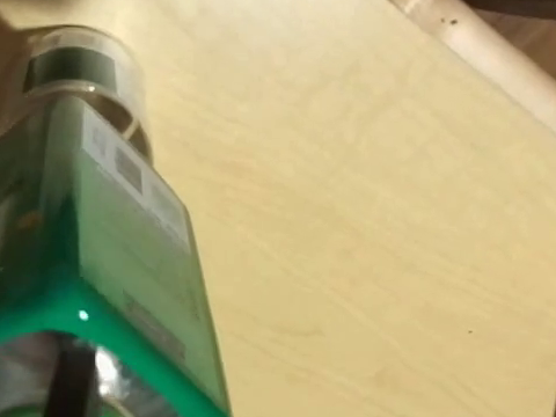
**how much behind the surface at (127, 276) is the surface at (365, 299)
I need it in m.**
The camera's distance to the surface at (365, 299) is greater than its distance to the surface at (127, 276) by 0.375 m.

**how much behind the surface at (169, 239) is the surface at (287, 275)
I need it in m.**
The camera's distance to the surface at (287, 275) is greater than its distance to the surface at (169, 239) by 0.288 m.

**Is the surface at (477, 104) less than 0.26 m from the camera?**
No.

**If I'm looking through this camera, how far away is the surface at (456, 110) (m)?**
The surface at (456, 110) is at a depth of 0.572 m.

